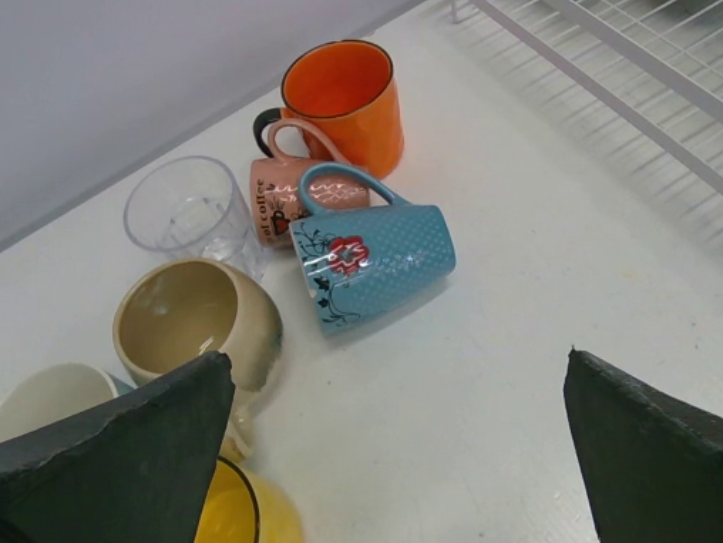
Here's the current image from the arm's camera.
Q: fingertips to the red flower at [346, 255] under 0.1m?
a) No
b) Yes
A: a)
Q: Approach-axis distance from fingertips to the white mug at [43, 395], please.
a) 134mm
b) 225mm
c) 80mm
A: c)
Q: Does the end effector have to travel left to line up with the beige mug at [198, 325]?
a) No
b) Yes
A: b)
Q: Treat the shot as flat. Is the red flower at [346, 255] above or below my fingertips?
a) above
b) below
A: a)
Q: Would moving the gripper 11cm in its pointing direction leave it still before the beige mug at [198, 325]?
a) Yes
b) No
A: a)
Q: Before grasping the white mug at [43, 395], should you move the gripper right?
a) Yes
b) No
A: b)
